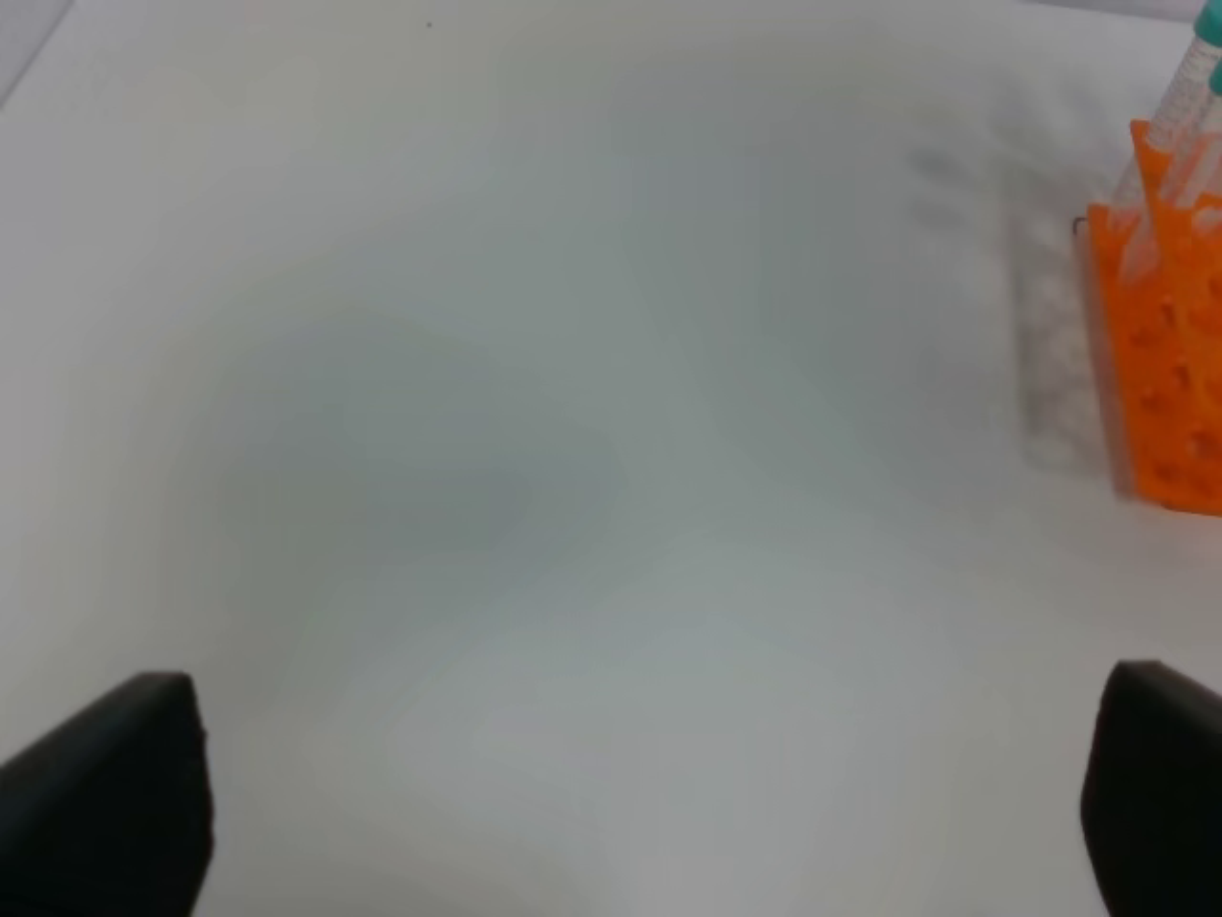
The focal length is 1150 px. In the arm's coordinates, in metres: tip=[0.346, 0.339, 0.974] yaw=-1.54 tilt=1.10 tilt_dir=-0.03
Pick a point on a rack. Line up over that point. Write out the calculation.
Rack: at (1165, 383)
Spot straight below the gripper: below the picture
Gap right in the picture ≈ 0.242 m
Gap up in the picture ≈ 0.270 m
Picture right, in the arm's axes = (cos(yaw), sin(yaw)) = (cos(-1.54), sin(-1.54)) = (0.031, -1.000)
Picture up, in the arm's axes = (-sin(yaw), cos(yaw)) = (1.000, 0.031)
Move = gap right × picture right + gap up × picture up = 0.242 × (0.031, -1.000) + 0.270 × (1.000, 0.031) = (0.278, -0.234) m
Target = tip + move = (0.346, 0.339) + (0.278, -0.234) = (0.624, 0.105) m
Length of the move = √(0.278² + (-0.234)²) = 0.363 m
Lined up to begin with (within 0.02 m)? 0.363 ≥ 0.02, so no
